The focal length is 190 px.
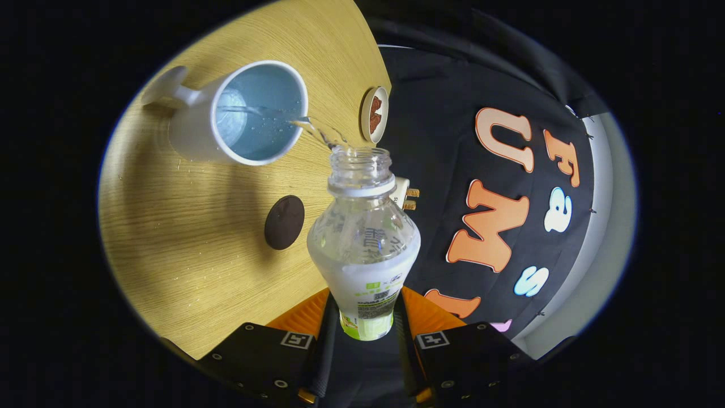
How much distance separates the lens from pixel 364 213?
8.3 centimetres

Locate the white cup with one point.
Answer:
(226, 122)

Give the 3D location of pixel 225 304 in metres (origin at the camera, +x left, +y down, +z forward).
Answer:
(0.225, 0.168, 0.190)

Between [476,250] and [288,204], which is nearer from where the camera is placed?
[288,204]

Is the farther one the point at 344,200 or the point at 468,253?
the point at 468,253

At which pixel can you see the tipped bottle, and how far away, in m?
[364, 238], 0.080 m

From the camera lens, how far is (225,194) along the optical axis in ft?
0.598

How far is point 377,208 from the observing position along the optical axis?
8.4cm

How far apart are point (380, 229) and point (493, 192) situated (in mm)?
690

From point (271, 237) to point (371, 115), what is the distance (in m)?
0.458

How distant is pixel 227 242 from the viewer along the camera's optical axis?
200 millimetres

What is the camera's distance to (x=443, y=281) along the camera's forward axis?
0.645 m

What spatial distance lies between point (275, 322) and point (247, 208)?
204 mm

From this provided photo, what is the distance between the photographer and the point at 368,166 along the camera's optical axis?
73 millimetres

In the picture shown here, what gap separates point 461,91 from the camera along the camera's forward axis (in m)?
0.588

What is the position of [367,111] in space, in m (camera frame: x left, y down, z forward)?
(0.000, -0.304, 0.430)

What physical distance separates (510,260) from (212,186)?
3.011 feet

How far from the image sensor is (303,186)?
352 mm

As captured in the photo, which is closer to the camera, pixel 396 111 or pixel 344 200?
pixel 344 200
